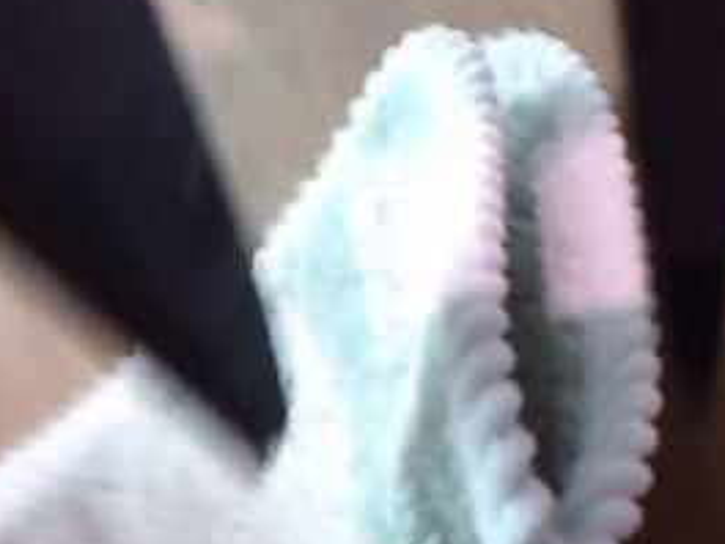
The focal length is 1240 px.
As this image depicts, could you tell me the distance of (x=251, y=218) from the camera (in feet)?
0.835

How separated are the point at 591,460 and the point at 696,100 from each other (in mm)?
46

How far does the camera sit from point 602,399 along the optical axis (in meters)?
0.134

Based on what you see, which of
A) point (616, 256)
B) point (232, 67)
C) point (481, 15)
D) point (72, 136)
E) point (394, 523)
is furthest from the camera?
point (232, 67)

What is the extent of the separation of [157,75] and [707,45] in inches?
2.36

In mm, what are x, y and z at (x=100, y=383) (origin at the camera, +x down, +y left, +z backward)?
(23, 53, -262)

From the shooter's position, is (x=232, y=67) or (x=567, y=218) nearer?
(x=567, y=218)

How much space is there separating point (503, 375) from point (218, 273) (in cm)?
3.2

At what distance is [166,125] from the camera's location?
0.425 ft

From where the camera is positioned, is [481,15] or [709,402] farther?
[481,15]

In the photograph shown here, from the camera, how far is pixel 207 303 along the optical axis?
12.7 cm

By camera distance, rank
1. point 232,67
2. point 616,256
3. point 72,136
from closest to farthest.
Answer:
point 72,136, point 616,256, point 232,67

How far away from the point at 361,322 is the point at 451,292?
0.227 ft

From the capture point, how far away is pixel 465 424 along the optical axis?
0.129 m

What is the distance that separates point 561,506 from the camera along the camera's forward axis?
0.399 ft

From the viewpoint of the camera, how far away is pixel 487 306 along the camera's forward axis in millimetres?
141

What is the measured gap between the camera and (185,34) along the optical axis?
0.273 meters

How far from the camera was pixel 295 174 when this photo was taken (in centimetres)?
25.1

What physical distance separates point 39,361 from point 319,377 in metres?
0.082

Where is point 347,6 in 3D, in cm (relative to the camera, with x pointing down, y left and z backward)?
(-5.3, 0.3, -25.3)

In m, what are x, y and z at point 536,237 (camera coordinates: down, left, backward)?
(-0.004, -0.021, -0.152)

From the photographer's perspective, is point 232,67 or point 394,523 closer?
point 394,523
